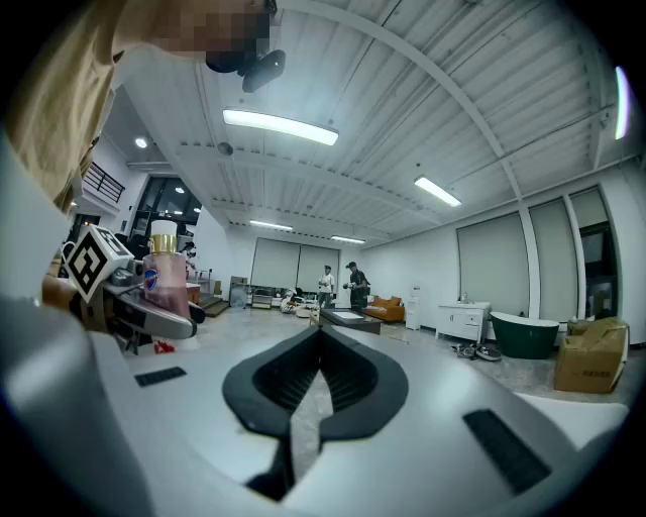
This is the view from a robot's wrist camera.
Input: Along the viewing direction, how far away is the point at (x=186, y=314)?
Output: 15.4 centimetres
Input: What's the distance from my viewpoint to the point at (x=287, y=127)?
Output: 121.8 centimetres
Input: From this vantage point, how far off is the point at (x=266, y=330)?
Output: 290.3 centimetres
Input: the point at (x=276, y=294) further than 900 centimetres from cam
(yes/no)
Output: no
